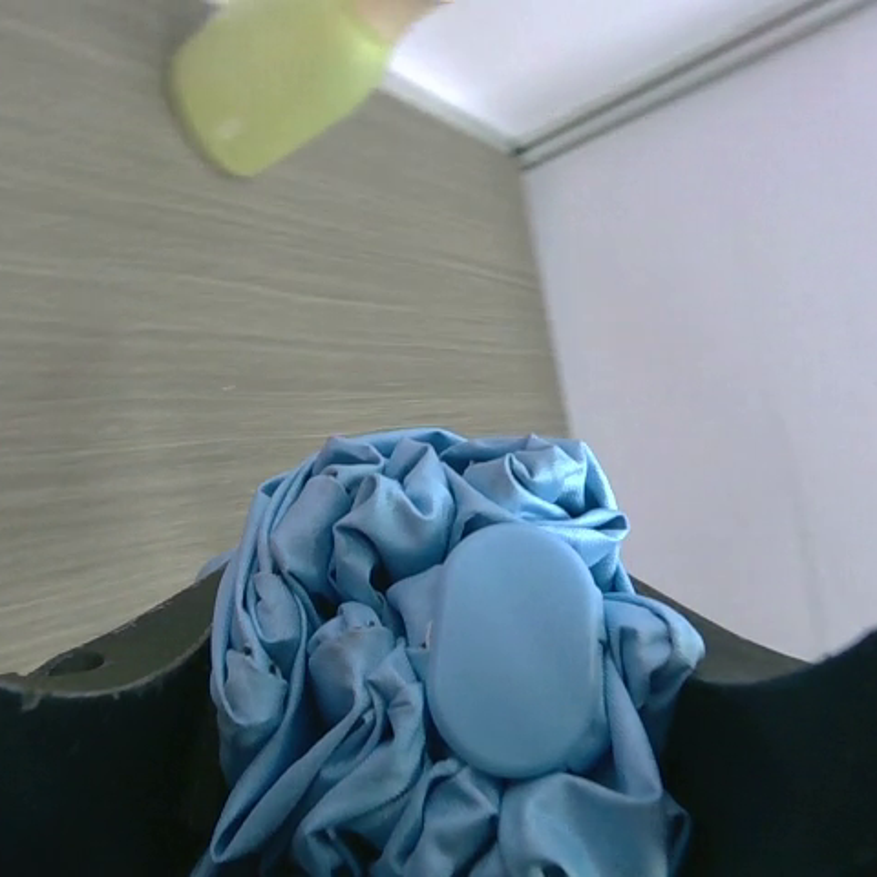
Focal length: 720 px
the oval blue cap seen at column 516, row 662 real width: 0.7 inches
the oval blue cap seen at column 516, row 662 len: 1.1 inches
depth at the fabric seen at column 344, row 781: 2.9 inches
